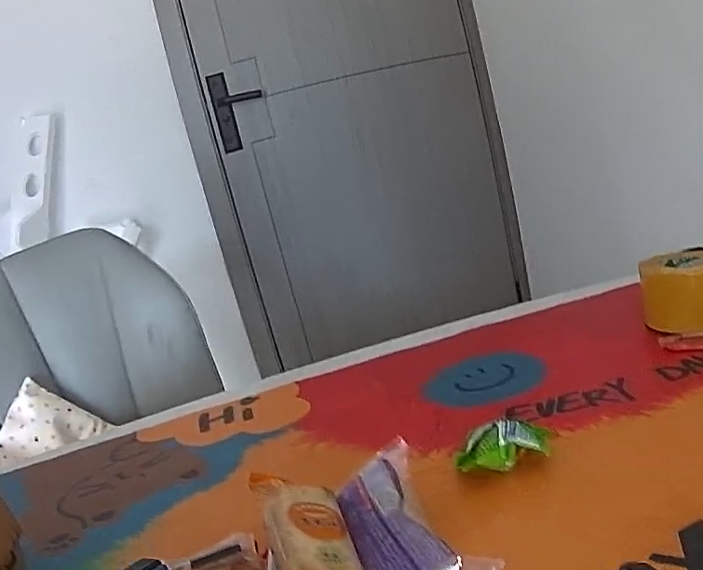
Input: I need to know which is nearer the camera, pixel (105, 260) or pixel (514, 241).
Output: Pixel (105, 260)
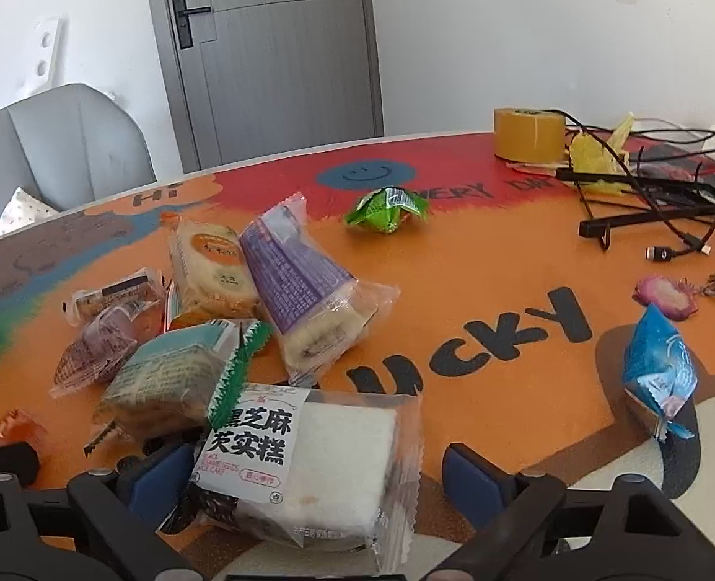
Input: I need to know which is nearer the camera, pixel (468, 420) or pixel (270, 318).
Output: Pixel (468, 420)
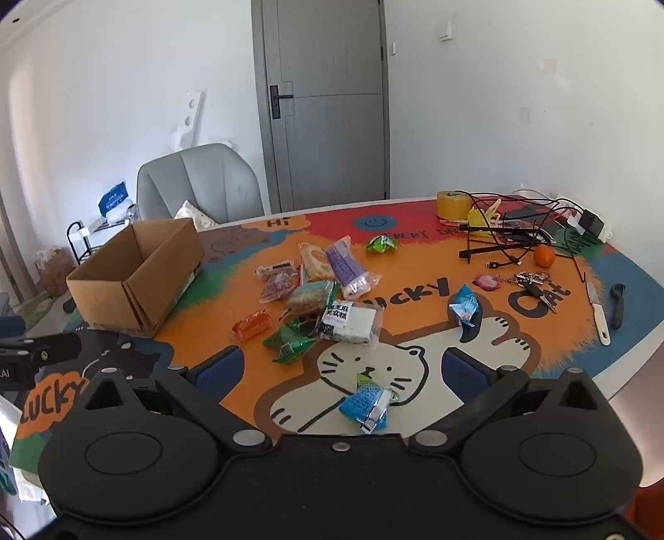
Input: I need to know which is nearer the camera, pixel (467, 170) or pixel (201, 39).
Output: Pixel (467, 170)
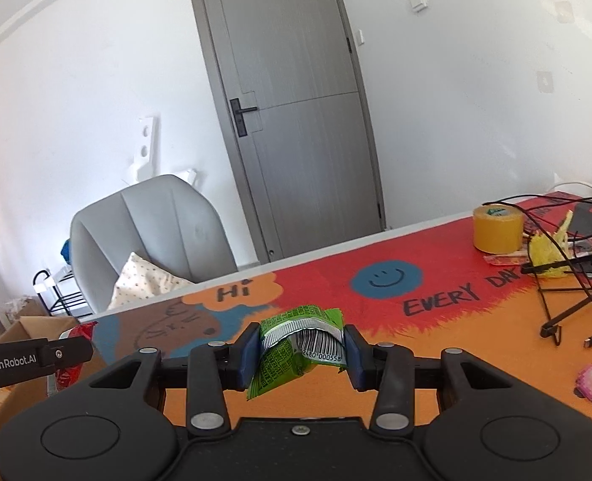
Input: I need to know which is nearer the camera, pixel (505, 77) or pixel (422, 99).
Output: Pixel (505, 77)
